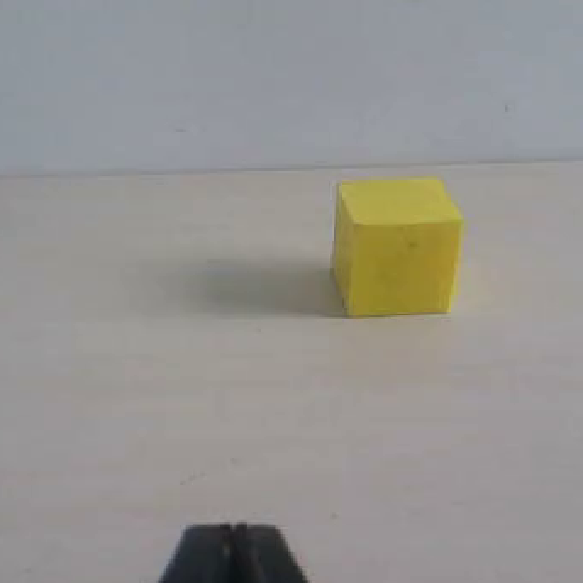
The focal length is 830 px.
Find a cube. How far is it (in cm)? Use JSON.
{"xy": [397, 226], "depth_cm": 45.1}
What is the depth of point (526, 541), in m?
0.343
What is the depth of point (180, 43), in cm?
61.3
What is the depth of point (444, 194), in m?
0.474
